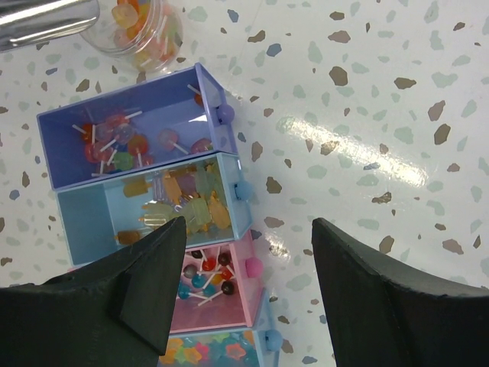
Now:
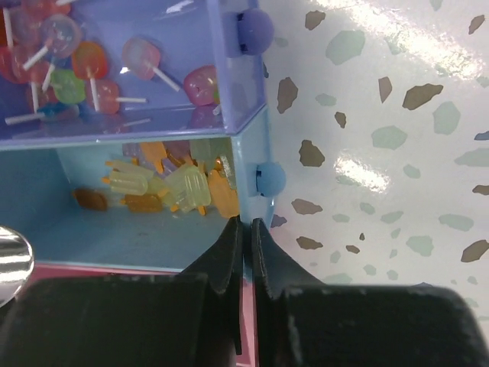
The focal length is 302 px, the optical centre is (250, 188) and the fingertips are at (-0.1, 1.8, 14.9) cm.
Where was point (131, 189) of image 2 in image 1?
[157, 224]
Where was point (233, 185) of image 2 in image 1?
[224, 202]
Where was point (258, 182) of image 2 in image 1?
[236, 190]
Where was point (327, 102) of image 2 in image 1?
[279, 153]
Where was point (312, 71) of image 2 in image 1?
[270, 137]
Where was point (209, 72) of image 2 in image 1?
[205, 141]
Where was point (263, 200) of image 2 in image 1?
[243, 205]
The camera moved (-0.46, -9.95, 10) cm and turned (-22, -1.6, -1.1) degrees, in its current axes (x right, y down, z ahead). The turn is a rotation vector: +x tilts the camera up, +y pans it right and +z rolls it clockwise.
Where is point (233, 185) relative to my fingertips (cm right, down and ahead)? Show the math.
Same point in image 1: (224, 202)
Lens distortion: small
With the camera's turn undone = (224, 202) rotated by (22, 1.6, 1.1) degrees = (232, 82)
Disparity in y = 82 - 185 = -103 px
Pixels from centre = 82 - 188 = -106 px
Depth = (focal length * move down - pixels from centre * move ahead) / disparity = (302 * (-9.95) - (-106) * 10) / (-103) = (-3004.9 - (-1060)) / (-103) = -1944.9 / (-103) = 18.9 cm
Right of the camera = (x - centre x) * depth / focal length = (233 - 250) * 18.9 / 302 = -1.1 cm
Down from the camera = (y - centre y) * depth / focal length = (185 - 188) * 18.9 / 302 = -0.2 cm
Offset = (right, down, depth) - fingertips = (-1.1, -0.2, 18.9) - (-0.1, 1.8, 14.9) = (-1.0, -2.0, 4.0) cm
Between the fingers? no
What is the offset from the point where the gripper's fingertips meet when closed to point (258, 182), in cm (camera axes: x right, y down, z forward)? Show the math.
Same point in image 1: (236, 190)
Lens distortion: small
With the camera's turn undone = (236, 190) rotated by (22, 1.6, 1.1) degrees = (245, 68)
Disparity in y = 68 - 182 = -114 px
Pixels from centre = 68 - 188 = -120 px
Depth = (focal length * move down - pixels from centre * move ahead) / disparity = (302 * (-9.95) - (-120) * 10) / (-114) = (-3004.9 - (-1200)) / (-114) = -1804.9 / (-114) = 15.8 cm
Right of the camera = (x - centre x) * depth / focal length = (258 - 250) * 15.8 / 302 = 0.4 cm
Down from the camera = (y - centre y) * depth / focal length = (182 - 188) * 15.8 / 302 = -0.3 cm
Offset = (right, down, depth) - fingertips = (0.4, -0.3, 15.8) - (-0.1, 1.8, 14.9) = (0.5, -2.1, 0.9) cm
Between the fingers? no
